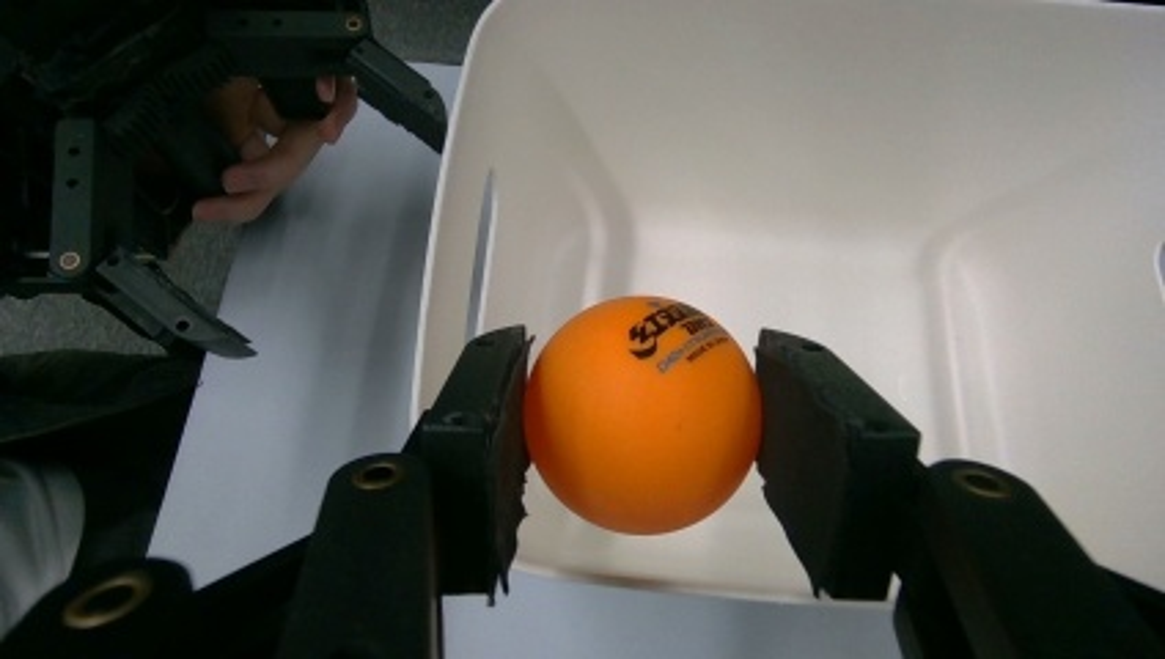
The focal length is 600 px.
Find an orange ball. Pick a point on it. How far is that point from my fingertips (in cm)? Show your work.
Where the fingertips would meet: at (628, 364), depth ≈ 11.2 cm
Orange ball: at (647, 413), depth ≈ 7.3 cm
Forward = object depth − fingertip depth = 7.3 − 11.2 = -3.9 cm
Right of the fingertips ≈ -0.1 cm
Down from the fingertips ≈ 0.4 cm
Straight-line distance = √(forward² + right² + down²) = √((-3.9)² + (-0.1)² + 0.4²) = 3.9 cm
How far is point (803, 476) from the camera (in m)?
0.075
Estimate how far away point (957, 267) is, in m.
0.311
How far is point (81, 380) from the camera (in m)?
0.459
